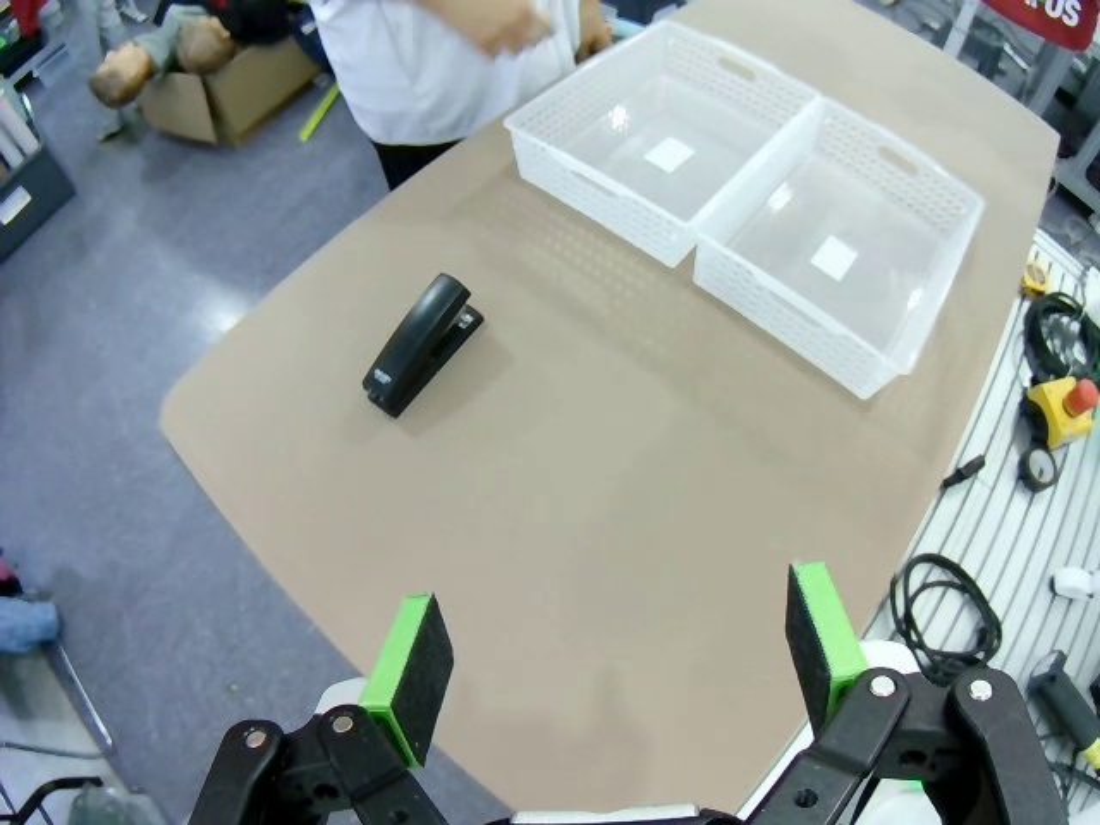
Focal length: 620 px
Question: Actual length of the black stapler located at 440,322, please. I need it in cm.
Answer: I'd say 11.5 centimeters.

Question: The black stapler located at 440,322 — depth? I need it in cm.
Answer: Maybe 48.7 centimeters.

